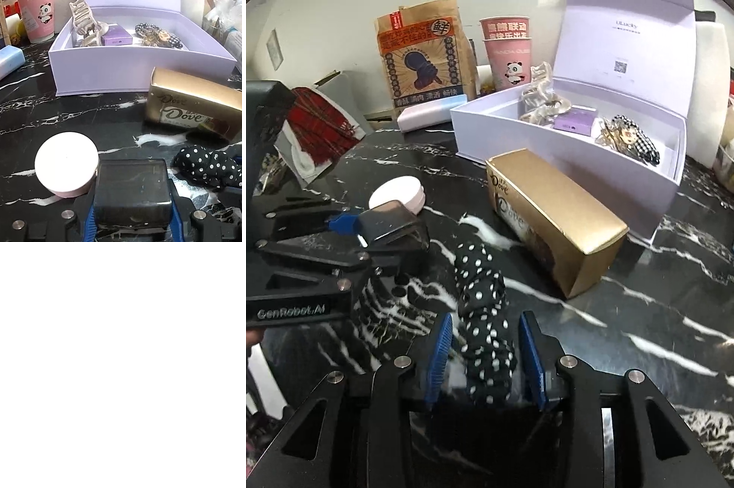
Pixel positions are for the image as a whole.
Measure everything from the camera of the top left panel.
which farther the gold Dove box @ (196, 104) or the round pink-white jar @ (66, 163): The gold Dove box
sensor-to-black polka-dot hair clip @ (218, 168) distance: 5 inches
